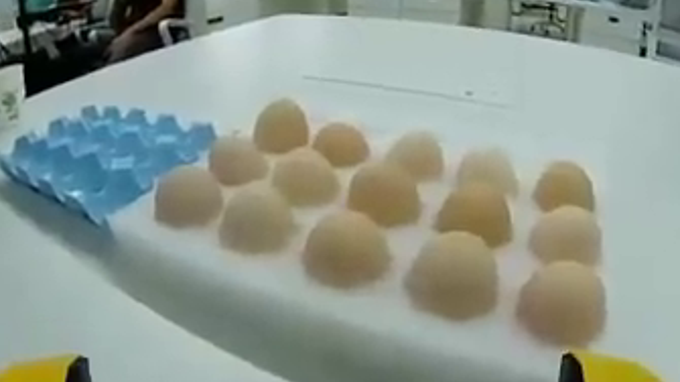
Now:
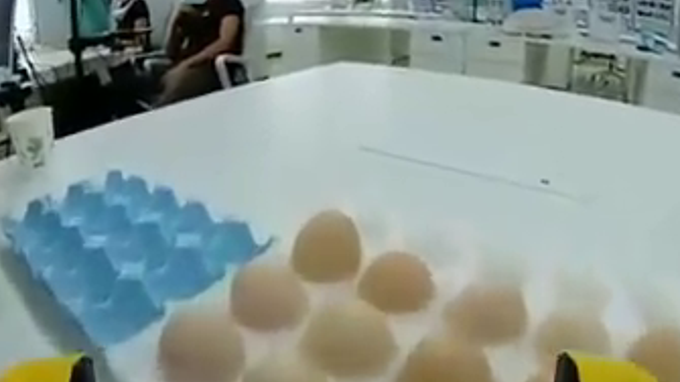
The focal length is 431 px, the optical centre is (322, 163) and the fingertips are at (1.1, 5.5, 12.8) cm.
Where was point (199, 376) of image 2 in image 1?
[189, 215]
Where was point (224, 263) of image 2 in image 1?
[197, 152]
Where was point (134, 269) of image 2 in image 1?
[124, 162]
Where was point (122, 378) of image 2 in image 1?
[124, 234]
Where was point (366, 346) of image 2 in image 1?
[319, 186]
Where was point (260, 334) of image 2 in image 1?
[233, 186]
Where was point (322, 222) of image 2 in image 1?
[275, 109]
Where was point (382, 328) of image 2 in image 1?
[331, 175]
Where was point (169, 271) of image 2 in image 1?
[152, 163]
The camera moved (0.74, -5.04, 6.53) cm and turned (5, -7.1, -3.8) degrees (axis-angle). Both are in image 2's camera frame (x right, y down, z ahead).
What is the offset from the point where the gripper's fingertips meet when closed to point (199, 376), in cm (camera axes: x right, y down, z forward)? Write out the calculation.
Same point in image 1: (189, 215)
Lens distortion: too large to triangulate
Depth by eye ≈ 17.1 cm
Right of the camera ≈ -5.5 cm
Down from the camera ≈ 9.6 cm
Offset = (right, down, depth) - fingertips = (-5.5, 9.6, 17.1) - (1.1, 5.5, 12.8) = (-6.6, 4.1, 4.3) cm
Would closing now pinch that exact spot? no
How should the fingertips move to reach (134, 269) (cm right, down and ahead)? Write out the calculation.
Same point in image 1: (124, 162)
Lens distortion: too large to triangulate
Depth by eye ≈ 24.9 cm
Right of the camera ≈ -11.9 cm
Down from the camera ≈ 6.7 cm
Offset = (right, down, depth) - fingertips = (-11.9, 6.7, 24.9) - (1.1, 5.5, 12.8) = (-13.0, 1.2, 12.1) cm
Would closing now pinch that exact spot? no
